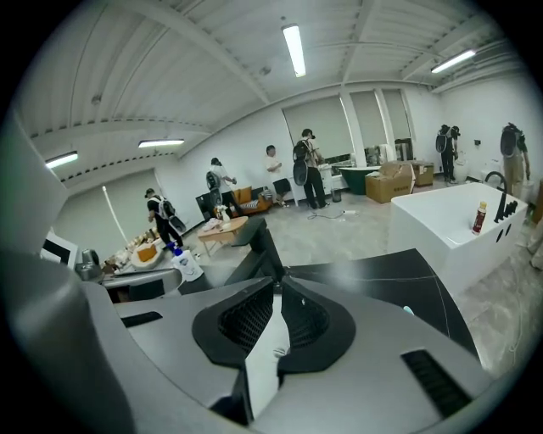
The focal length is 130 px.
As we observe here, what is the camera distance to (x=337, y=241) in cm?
151.3

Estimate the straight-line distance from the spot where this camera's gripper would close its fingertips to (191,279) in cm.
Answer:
47.7

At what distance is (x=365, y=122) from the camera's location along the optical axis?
7.933 ft

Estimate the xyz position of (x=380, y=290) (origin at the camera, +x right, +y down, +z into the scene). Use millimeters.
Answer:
(215, 157, 206)

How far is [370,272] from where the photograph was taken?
25.3 cm

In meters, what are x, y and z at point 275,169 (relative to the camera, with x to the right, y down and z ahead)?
(-0.080, -1.103, 2.964)

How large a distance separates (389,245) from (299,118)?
3364mm

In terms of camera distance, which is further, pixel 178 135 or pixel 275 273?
pixel 178 135

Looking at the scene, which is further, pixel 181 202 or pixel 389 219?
pixel 181 202

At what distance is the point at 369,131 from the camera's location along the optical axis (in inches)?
97.92

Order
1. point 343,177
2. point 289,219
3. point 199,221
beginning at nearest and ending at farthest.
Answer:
point 289,219, point 343,177, point 199,221

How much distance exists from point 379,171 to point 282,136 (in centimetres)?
244.5

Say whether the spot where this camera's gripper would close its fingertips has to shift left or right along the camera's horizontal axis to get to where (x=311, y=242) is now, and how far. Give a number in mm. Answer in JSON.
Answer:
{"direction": "right", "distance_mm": 444}

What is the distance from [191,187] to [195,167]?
0.792 m

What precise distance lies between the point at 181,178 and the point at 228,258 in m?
3.868

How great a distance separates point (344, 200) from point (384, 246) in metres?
1.611

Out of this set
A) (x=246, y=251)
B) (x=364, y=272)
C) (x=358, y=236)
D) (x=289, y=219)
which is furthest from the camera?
(x=289, y=219)

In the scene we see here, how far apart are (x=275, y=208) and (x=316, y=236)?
1.894 metres

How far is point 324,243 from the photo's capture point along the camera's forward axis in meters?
1.553

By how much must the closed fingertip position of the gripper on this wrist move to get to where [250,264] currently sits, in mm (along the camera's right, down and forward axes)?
(-48, 42, 136)

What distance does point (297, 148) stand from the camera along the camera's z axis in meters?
2.145

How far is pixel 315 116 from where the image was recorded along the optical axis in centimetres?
269.5

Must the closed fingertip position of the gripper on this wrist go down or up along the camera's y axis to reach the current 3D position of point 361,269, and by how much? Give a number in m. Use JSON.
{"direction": "down", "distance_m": 0.079}

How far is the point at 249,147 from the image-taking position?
3263mm

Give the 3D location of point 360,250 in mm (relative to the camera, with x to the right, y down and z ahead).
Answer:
(880, 373, 1231)

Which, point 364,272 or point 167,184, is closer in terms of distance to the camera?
point 364,272

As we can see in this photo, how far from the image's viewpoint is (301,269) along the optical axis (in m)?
0.339
